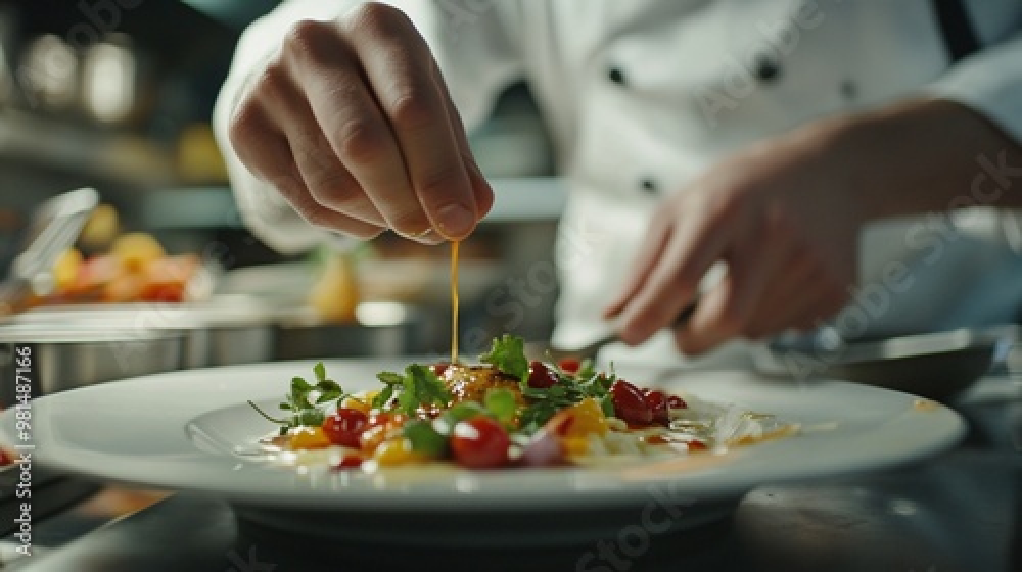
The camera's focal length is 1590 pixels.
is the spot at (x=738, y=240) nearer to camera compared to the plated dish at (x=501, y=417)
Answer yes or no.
no
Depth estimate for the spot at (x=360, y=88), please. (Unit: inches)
I'd estimate 20.9 in.
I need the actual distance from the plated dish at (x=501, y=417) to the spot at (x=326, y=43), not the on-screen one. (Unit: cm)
About 15.3 cm.
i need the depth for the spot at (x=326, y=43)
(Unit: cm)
Close to 54.8 cm.
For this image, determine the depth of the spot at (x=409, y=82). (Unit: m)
The spot at (x=409, y=82) sits about 0.519 m away.
